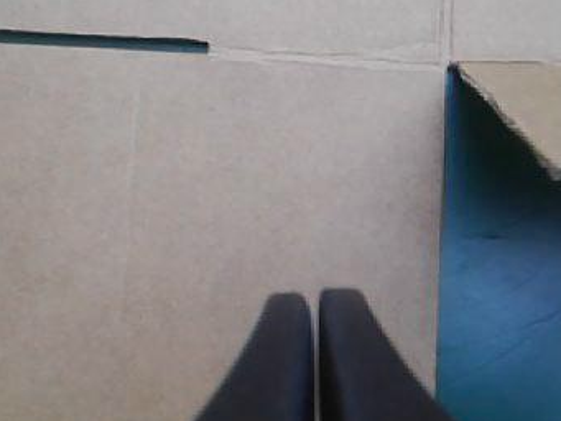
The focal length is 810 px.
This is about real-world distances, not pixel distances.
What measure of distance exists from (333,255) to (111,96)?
0.068 m

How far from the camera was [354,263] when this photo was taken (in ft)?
0.646

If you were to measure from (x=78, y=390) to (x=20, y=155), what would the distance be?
5.8 cm

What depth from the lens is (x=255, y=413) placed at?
8.5 centimetres

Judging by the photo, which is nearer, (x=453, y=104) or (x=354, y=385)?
(x=354, y=385)

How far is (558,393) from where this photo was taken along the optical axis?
193 millimetres

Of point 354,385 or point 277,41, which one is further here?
point 277,41

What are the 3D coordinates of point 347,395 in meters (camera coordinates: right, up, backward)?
(0.007, -0.020, -0.089)

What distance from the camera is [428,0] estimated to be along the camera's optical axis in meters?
0.200

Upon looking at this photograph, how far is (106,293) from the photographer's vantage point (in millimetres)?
199

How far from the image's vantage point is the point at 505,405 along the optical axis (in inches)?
7.61

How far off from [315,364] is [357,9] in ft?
0.394

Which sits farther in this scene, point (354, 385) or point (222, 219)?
point (222, 219)

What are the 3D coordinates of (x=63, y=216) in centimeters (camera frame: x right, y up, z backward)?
(-5.3, -0.1, -20.1)

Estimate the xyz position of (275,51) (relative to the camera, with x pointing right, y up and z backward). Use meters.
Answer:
(-0.001, 0.040, -0.201)

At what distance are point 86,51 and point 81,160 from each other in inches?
1.08

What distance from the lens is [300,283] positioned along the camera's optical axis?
0.197 metres

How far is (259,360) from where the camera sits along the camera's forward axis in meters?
0.096

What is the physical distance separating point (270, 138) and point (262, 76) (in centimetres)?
1.6

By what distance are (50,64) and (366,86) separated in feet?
0.259

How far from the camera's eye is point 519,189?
0.196m
